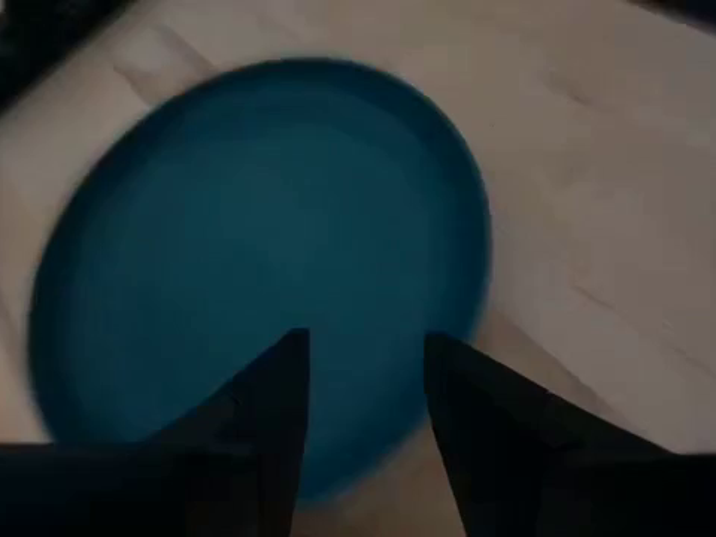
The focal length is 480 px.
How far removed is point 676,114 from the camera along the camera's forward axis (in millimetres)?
191

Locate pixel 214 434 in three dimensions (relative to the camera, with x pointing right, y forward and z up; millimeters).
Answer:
(-18, 59, -21)

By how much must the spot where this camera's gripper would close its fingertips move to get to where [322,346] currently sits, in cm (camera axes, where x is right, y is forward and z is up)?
(-1.8, 7.5, -1.0)

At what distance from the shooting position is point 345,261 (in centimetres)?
19.5

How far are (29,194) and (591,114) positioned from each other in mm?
287

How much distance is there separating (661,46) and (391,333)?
0.531 ft

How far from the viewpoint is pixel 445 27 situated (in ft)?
0.773

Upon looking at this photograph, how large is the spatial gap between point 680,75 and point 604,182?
0.185ft

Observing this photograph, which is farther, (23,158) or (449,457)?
(23,158)

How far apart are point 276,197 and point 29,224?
0.148 m

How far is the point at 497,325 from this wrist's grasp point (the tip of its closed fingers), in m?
0.080

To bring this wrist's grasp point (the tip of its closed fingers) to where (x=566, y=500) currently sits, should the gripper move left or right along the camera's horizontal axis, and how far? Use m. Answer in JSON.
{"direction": "right", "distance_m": 0.020}

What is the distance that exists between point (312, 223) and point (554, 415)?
150 millimetres

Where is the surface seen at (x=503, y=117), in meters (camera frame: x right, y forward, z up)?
(0.061, 0.209, 0.064)

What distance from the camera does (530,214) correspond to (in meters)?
0.189

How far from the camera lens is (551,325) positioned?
0.172 metres

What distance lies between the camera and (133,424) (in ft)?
0.620

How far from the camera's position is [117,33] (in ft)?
0.989

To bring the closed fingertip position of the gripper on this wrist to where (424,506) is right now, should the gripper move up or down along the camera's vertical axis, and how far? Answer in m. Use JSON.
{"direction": "down", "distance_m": 0.057}

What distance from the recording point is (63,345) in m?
0.207

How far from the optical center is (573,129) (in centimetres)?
19.8

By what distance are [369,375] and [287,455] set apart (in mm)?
104

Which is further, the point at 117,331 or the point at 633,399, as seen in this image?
the point at 117,331

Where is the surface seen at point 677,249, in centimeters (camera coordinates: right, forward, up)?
(11.1, 17.2, 0.6)

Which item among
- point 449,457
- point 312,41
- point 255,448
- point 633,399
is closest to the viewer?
point 255,448

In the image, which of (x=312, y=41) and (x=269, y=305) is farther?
(x=312, y=41)

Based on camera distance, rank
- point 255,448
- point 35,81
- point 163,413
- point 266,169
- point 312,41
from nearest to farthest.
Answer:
point 255,448, point 163,413, point 266,169, point 312,41, point 35,81
